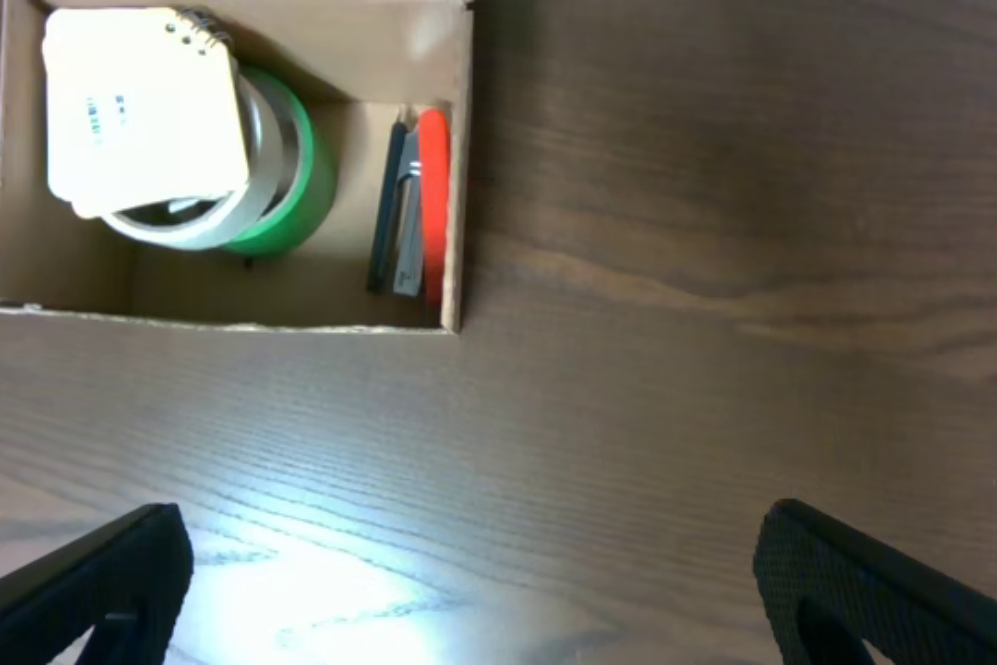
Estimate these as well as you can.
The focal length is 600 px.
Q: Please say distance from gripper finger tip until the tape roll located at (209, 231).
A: 0.223 m
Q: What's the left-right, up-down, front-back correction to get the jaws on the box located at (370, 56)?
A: left: 0.049 m; up: 0.072 m; forward: 0.245 m
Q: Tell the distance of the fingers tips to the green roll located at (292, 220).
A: 0.241 m
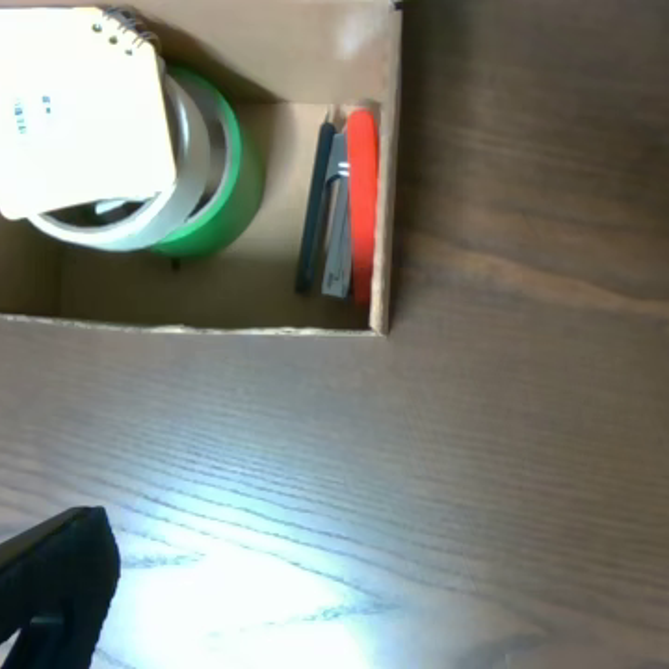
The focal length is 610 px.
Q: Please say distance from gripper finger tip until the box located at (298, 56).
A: 0.260 m
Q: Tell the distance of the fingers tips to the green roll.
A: 0.240 m
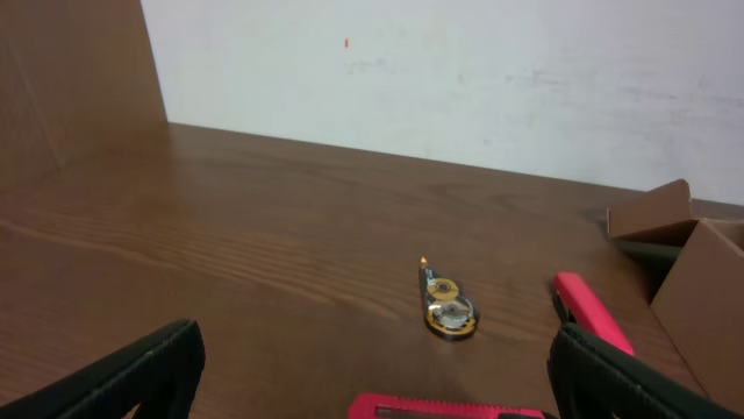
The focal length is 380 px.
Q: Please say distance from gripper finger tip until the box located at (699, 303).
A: 0.328 m
